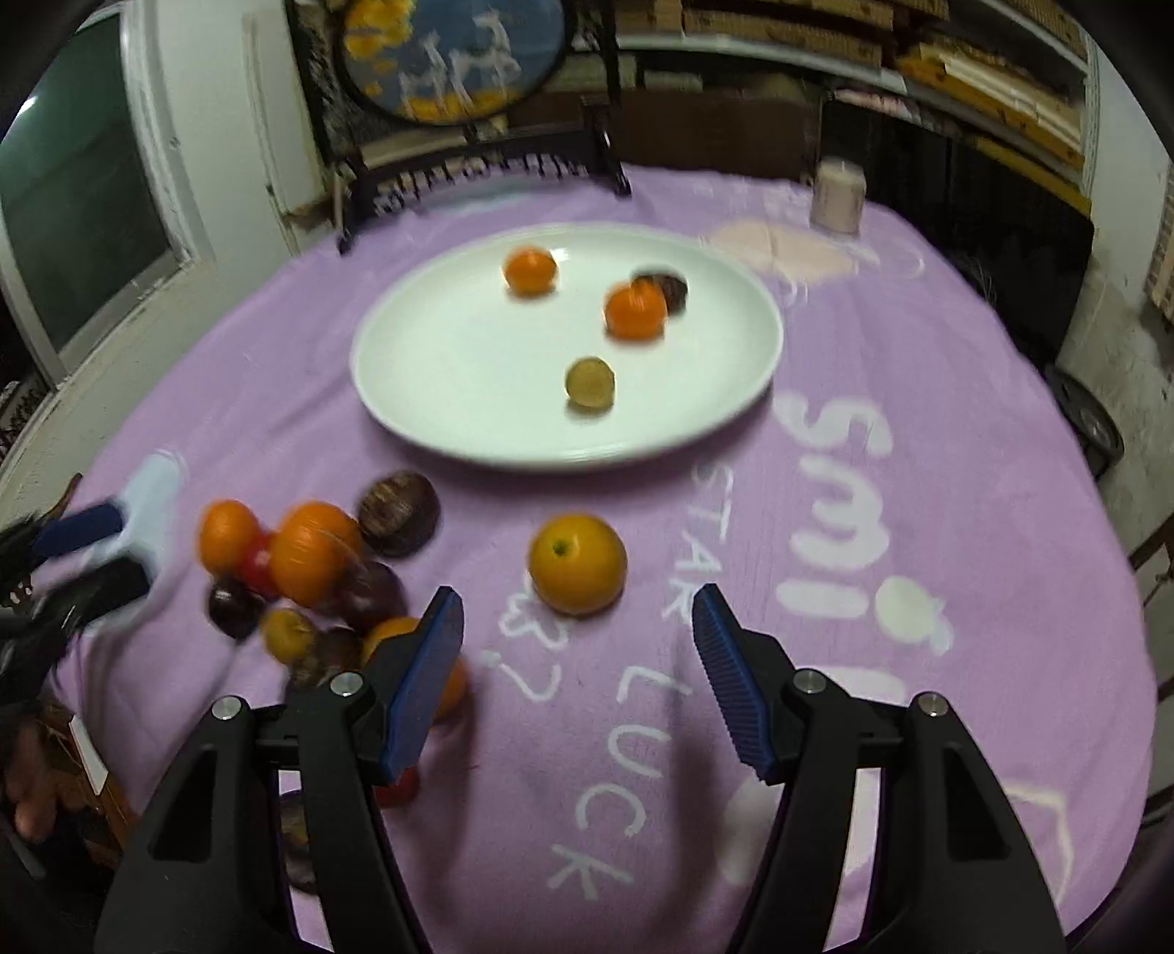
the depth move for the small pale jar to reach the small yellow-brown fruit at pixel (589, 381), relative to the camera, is closer
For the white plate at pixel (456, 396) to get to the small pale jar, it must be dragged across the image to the right.
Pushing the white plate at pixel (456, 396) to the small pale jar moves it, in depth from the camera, farther
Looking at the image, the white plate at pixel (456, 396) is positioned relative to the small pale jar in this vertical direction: down.
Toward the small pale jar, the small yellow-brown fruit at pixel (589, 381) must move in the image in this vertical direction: up.
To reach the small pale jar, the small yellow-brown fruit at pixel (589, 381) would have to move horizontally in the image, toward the right.
